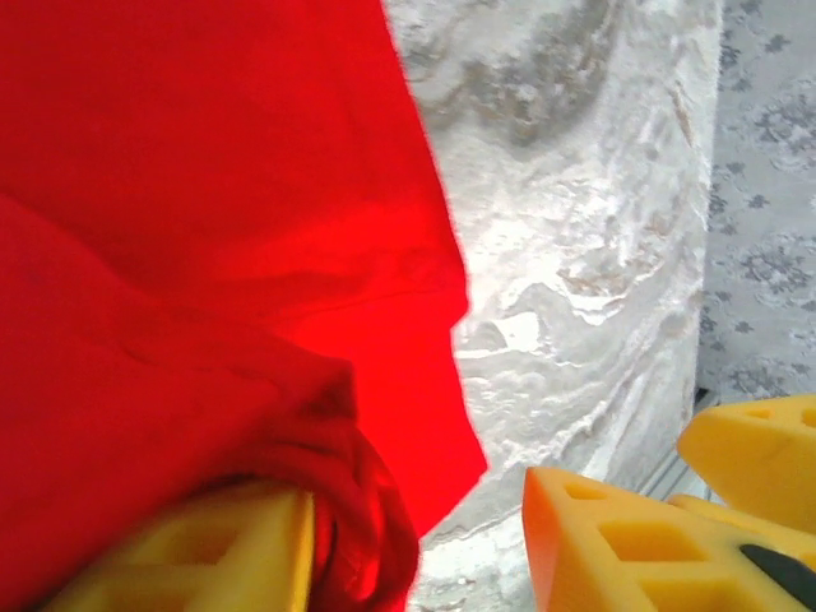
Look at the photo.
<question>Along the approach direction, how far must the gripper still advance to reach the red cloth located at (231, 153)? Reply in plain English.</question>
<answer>The approach-axis offset between the TCP and the red cloth located at (231, 153) is 5.4 centimetres.</answer>
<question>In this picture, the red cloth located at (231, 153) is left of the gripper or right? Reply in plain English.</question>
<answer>The red cloth located at (231, 153) is positioned to the gripper's left.</answer>
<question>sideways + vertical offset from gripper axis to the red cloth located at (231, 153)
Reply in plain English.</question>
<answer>To line the gripper up with the red cloth located at (231, 153) in its own frame, it should move 4.6 centimetres to the left and 5.3 centimetres up.</answer>
